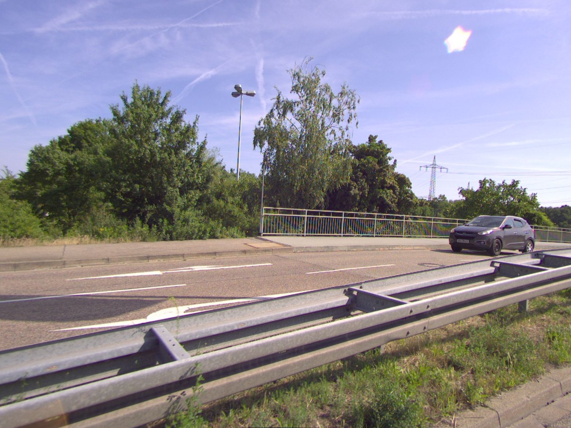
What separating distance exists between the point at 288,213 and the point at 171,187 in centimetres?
589

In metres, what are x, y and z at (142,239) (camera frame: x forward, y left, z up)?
(12.27, 5.05, -0.87)

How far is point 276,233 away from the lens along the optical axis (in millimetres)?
15453

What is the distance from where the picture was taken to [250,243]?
12.0 metres

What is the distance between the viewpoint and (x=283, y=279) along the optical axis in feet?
23.3

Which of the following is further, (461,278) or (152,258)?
(152,258)

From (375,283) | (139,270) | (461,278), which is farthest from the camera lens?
(139,270)

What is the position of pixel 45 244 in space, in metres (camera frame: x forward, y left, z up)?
(10.64, 7.39, -0.90)

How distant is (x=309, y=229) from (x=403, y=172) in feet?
24.3

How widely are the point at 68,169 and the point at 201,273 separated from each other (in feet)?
43.6

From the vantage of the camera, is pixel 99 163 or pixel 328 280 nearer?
pixel 328 280

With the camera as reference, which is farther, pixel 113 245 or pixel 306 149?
pixel 306 149

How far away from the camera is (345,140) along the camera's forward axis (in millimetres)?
19179

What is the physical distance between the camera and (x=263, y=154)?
679 inches

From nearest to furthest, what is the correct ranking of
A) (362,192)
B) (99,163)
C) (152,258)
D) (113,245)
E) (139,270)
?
1. (139,270)
2. (152,258)
3. (113,245)
4. (99,163)
5. (362,192)

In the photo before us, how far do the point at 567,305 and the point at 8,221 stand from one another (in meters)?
13.9

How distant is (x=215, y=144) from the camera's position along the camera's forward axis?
41333 millimetres

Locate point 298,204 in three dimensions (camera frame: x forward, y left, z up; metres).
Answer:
(17.43, -0.62, 0.44)

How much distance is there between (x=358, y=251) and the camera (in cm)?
1222

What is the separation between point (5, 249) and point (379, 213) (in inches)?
663

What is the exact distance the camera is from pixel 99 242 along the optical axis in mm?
11128

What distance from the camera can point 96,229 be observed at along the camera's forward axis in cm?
1334

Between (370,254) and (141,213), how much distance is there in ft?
33.2
